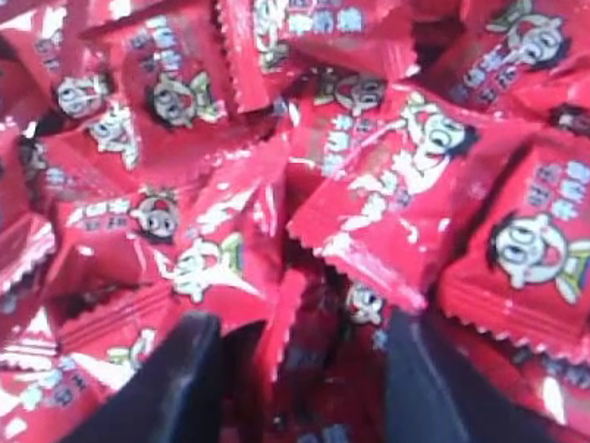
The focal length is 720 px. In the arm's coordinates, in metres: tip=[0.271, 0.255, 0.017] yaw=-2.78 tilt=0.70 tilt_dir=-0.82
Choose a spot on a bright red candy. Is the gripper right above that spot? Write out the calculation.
Bright red candy: pixel (419, 179)
Going straight down, the gripper lands at: (305, 361)
Error right in the picture ~ 0.020 m
Error up in the picture ~ 0.031 m
Picture right, in the arm's axes = (cos(yaw), sin(yaw)) = (cos(-2.78), sin(-2.78)) = (-0.935, -0.354)
Picture up, in the arm's axes = (-sin(yaw), cos(yaw)) = (0.354, -0.935)
Move = error right * picture right + error up * picture up = 0.020 * (-0.935, -0.354) + 0.031 * (0.354, -0.935) = (-0.008, -0.036) m
Goal = tip + move = (0.271, 0.255) + (-0.008, -0.036) = (0.263, 0.219) m
Distance to move = sqrt((-0.008)**2 + (-0.036)**2) = 0.037 m
Lined up (within 0.02 m)? 0.037 >= 0.02, so no
